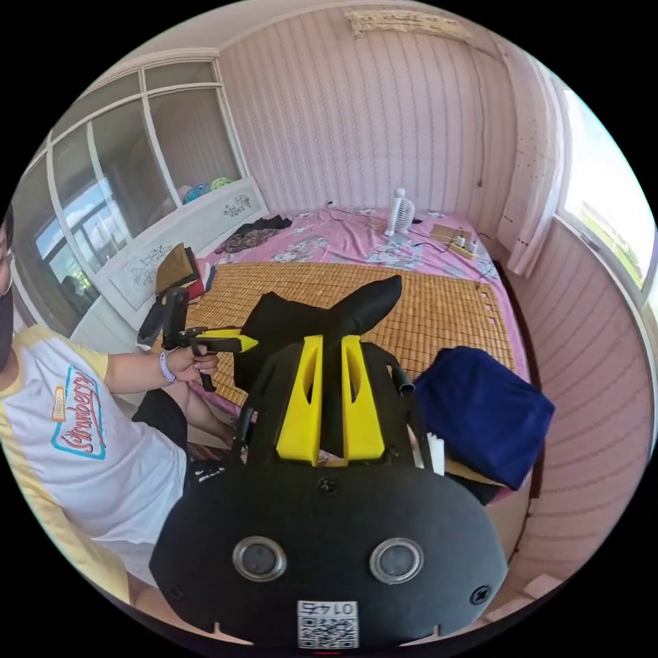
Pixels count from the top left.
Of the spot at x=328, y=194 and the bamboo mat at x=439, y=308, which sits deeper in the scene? spot at x=328, y=194
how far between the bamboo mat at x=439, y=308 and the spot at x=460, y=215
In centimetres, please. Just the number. 161.2
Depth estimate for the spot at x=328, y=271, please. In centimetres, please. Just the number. 107.9
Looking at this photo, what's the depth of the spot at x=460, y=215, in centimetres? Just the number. 149.1
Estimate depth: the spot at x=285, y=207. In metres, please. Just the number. 2.185
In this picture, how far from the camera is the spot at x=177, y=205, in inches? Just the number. 50.4
